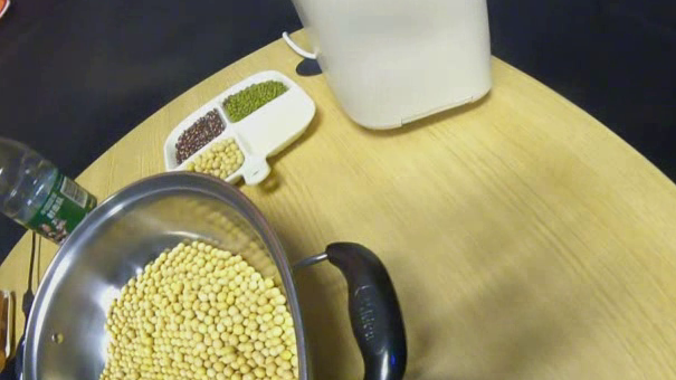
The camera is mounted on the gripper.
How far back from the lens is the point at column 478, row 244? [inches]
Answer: 7.3 inches
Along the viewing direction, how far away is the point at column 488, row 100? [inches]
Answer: 10.2 inches
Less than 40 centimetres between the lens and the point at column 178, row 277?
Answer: Yep
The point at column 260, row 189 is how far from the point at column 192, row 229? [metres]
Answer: 0.059 metres
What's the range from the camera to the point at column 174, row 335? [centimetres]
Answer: 20.9 centimetres
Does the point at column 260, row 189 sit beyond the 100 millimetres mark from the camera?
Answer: Yep
